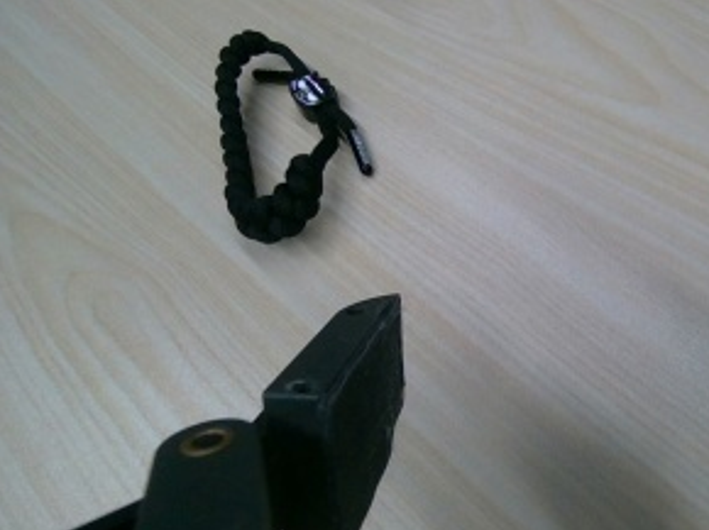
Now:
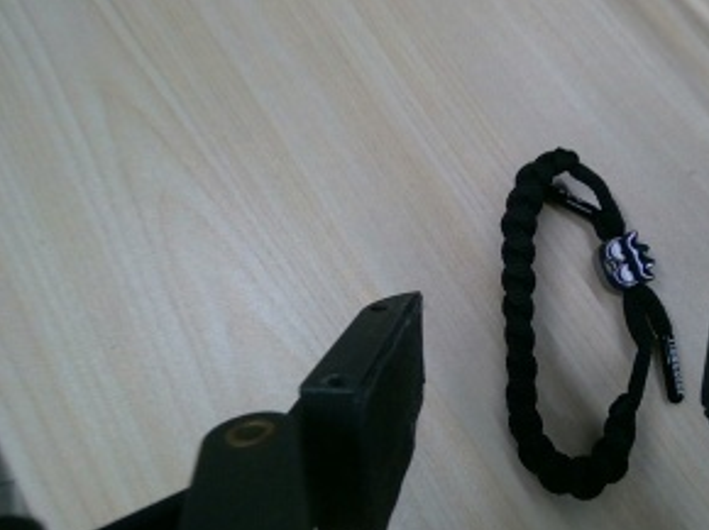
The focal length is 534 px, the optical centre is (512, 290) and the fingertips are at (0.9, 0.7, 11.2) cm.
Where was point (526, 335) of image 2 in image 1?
[241, 153]
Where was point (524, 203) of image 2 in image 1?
[225, 68]
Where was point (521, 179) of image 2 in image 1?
[222, 56]
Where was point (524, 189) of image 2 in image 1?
[224, 60]
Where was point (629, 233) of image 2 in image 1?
[307, 70]
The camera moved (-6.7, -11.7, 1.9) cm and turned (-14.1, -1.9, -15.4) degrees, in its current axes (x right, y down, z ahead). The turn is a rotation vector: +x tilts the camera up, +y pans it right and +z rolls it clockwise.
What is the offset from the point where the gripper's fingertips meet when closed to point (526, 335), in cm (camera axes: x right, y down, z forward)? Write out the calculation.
Match in image 1: (241, 153)
Lens distortion: small
Corrected for the turn = (241, 153) rotated by (14.1, 1.9, 15.4) degrees = (301, -70)
Shift in y = -70 - 335 = -405 px
Pixels from centre = -70 - 290 = -360 px
Depth = (focal length · move down - pixels from centre · move ahead) / shift = (534 · (-11.7) - (-360) · 1.9) / (-405) = (-6247.8 - (-684)) / (-405) = -5563.8 / (-405) = 13.7 cm
Right of the camera = (x - centre x) · depth / focal length = (526 - 512) · 13.7 / 534 = 0.4 cm
Down from the camera = (y - centre y) · depth / focal length = (335 - 290) · 13.7 / 534 = 1.2 cm
From the fingertips = (right, down, depth) - fingertips = (0.4, 1.2, 13.7) - (0.9, 0.7, 11.2) = (-0.5, 0.5, 2.5) cm
Would the fingertips close on that exact spot? no
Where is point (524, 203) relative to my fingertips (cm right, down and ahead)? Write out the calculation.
Match in image 1: (225, 68)
Lens distortion: small
Corrected for the turn = (225, 68) rotated by (14.1, 1.9, 15.4) degrees = (299, -183)
Shift in y = -183 - 203 = -386 px
Pixels from centre = -183 - 290 = -473 px
Depth = (focal length · move down - pixels from centre · move ahead) / shift = (534 · (-11.7) - (-473) · 1.9) / (-386) = (-6247.8 - (-898.7)) / (-386) = -5349.1 / (-386) = 13.9 cm
Right of the camera = (x - centre x) · depth / focal length = (524 - 512) · 13.9 / 534 = 0.3 cm
Down from the camera = (y - centre y) · depth / focal length = (203 - 290) · 13.9 / 534 = -2.3 cm
From the fingertips = (right, down, depth) - fingertips = (0.3, -2.3, 13.9) - (0.9, 0.7, 11.2) = (-0.6, -3.0, 2.7) cm
Would the fingertips close on that exact spot? no
